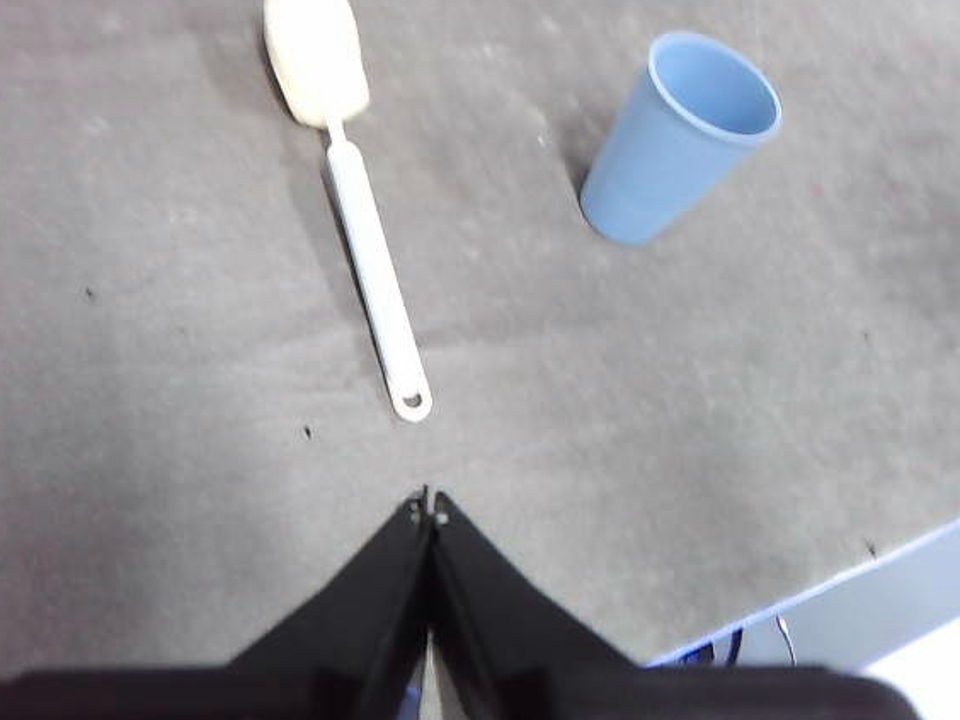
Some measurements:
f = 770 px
<question>Which side edge of the image, right or left, would the cup reach first if pushed sideways along the shortest route out?</question>
<answer>right</answer>
<question>Suppose a toy car drives from the cup straight to the photo's left side. Does it have to cross the middle of the photo?</question>
<answer>yes</answer>
<question>Trimming the image from the top edge downward, which of the cup or the handle stays visible longer?</question>
<answer>the handle</answer>
<question>Ranked by vertical place in the image, with rank 1 nearest the top edge, which of the handle or the cup has the lower-numbered rank?</question>
<answer>the cup</answer>
